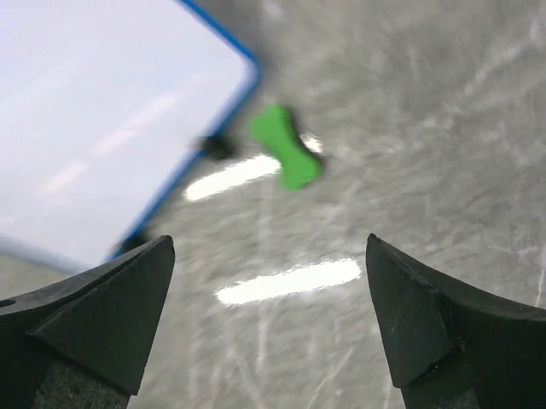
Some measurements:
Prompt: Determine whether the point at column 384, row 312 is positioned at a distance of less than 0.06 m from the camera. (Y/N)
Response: N

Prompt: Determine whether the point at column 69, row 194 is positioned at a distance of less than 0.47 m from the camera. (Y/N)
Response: Y

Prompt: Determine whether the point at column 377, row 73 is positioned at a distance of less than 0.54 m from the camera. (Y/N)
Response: Y

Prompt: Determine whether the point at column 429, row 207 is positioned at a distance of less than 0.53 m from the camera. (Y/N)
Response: Y

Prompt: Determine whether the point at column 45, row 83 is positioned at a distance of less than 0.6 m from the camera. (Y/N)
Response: Y

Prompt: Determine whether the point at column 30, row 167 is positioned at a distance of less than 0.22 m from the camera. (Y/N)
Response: N

